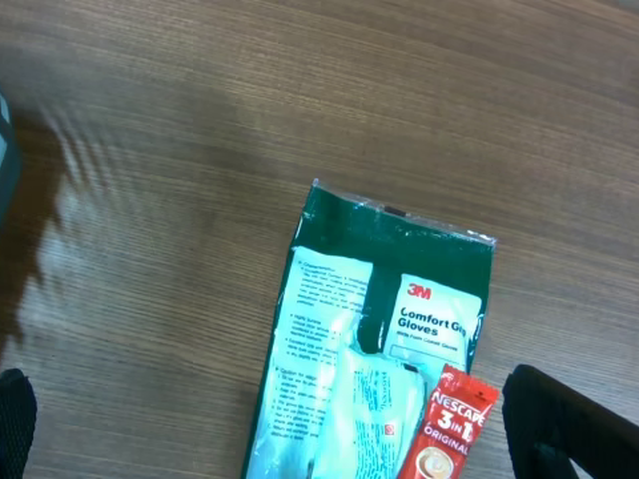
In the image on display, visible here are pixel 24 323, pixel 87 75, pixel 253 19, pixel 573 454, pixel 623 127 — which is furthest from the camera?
pixel 623 127

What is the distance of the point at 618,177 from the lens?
0.367 m

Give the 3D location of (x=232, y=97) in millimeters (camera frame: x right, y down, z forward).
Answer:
(-63, -101, 304)

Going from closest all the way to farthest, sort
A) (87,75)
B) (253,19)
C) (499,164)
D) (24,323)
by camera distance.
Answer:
(24,323) → (87,75) → (253,19) → (499,164)

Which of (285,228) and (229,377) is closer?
(229,377)

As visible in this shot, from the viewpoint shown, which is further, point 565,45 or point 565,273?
point 565,45

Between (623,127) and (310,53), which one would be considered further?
(623,127)

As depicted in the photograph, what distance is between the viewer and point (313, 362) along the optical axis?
0.862 feet

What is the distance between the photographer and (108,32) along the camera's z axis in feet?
0.960

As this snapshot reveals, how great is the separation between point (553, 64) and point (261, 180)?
0.883 ft

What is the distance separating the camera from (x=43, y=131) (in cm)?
26.8

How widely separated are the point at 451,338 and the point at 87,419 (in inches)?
9.05

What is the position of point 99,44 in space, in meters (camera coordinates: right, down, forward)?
(-0.155, -0.138, 0.289)

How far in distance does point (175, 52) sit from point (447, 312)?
0.261 meters

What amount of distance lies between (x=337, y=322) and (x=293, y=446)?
0.077 m

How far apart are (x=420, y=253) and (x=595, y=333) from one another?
15.0cm

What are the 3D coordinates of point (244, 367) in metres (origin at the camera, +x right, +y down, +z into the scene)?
(-0.048, 0.081, 0.268)

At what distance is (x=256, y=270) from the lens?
0.926 ft

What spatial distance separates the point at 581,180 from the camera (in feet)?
1.175

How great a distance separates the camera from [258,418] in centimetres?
25.1

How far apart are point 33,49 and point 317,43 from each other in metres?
0.202

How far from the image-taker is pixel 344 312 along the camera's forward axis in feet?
0.907

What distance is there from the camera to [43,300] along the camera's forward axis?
0.812ft
